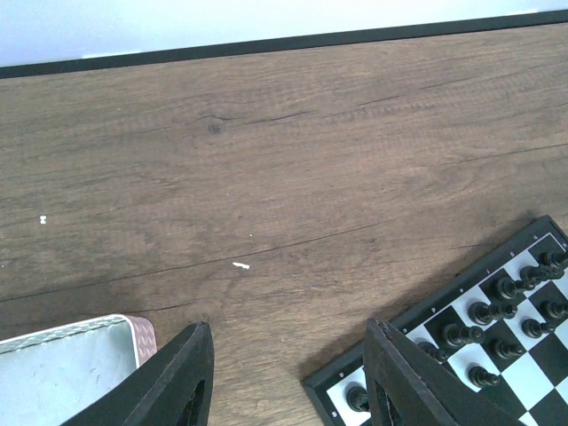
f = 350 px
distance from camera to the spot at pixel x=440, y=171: 0.357 meters
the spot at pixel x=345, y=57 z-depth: 0.400 meters
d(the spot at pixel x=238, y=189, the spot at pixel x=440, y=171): 0.207 meters
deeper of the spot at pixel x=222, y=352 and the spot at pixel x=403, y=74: the spot at pixel x=403, y=74
